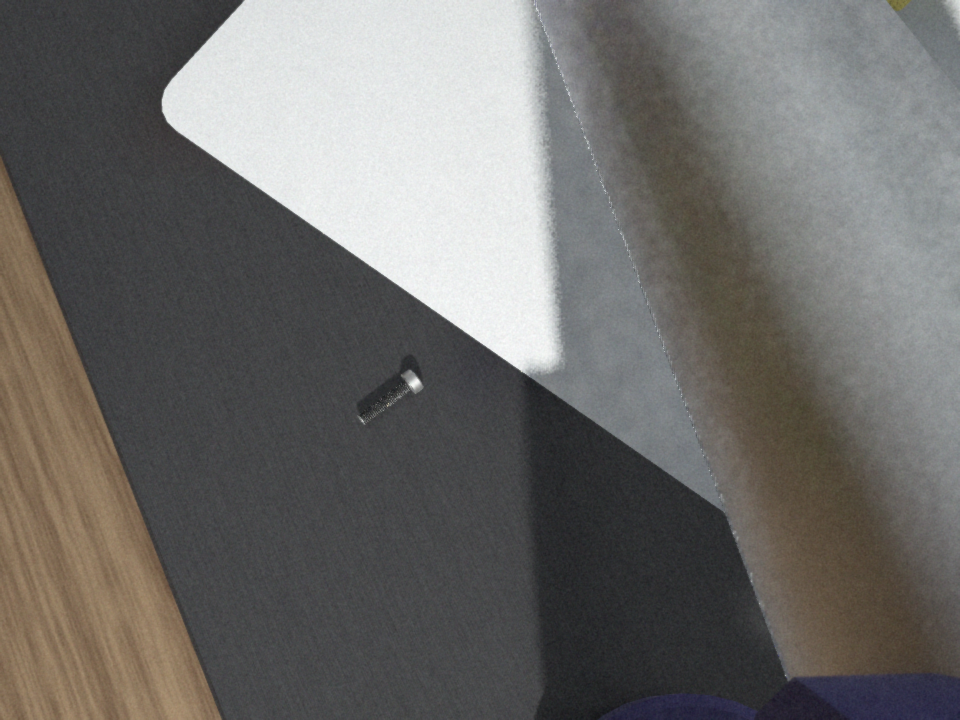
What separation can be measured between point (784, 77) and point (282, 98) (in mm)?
351

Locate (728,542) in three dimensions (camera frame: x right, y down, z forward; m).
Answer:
(0.094, 0.069, 0.424)

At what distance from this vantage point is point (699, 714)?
1.222ft

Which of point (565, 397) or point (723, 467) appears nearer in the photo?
point (723, 467)

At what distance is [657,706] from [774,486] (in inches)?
10.41

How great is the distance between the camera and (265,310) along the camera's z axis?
17.73 inches

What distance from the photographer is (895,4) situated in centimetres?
48.7

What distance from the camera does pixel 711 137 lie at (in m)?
0.160

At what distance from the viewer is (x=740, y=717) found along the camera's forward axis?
1.222ft

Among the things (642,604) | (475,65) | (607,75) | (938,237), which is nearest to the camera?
(938,237)

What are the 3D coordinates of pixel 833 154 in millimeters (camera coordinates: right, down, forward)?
(46, -27, 146)

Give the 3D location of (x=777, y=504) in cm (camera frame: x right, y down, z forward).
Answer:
(3.5, 1.7, 13.1)

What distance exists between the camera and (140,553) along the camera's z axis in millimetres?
1130

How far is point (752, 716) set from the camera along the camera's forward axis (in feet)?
1.227

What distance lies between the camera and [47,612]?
3.649ft

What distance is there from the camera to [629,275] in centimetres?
45.5

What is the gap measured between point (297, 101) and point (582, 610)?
24.2cm

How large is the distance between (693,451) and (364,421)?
12.8 cm

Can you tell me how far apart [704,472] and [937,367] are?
1.033ft

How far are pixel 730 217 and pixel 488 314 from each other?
0.985ft

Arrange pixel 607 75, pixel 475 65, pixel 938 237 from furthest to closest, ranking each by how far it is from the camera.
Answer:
pixel 475 65 → pixel 607 75 → pixel 938 237

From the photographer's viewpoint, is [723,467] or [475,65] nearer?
[723,467]
